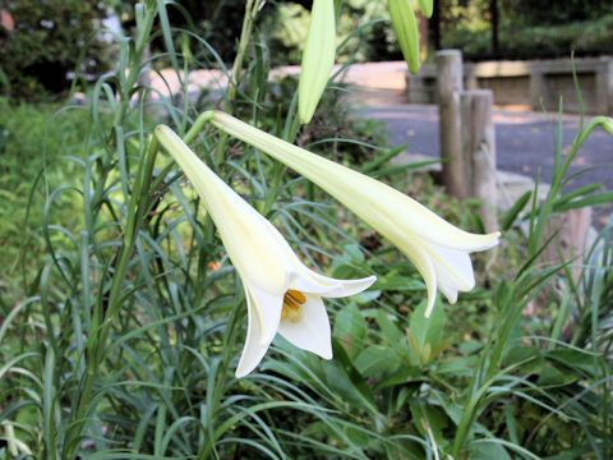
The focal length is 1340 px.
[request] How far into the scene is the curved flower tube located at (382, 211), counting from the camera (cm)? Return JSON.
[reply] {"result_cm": 65.5}
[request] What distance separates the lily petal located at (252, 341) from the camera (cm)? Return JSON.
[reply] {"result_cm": 63.9}
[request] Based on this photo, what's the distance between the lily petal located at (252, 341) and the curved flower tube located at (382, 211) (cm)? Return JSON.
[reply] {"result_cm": 9.0}
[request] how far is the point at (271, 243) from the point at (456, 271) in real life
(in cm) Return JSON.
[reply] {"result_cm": 9.7}
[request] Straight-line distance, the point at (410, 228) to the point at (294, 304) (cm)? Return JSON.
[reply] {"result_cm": 8.3}
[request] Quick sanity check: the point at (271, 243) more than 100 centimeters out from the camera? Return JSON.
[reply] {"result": false}
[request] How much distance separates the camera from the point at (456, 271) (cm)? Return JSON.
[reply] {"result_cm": 67.0}
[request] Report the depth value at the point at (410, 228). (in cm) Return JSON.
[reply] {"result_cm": 65.3}
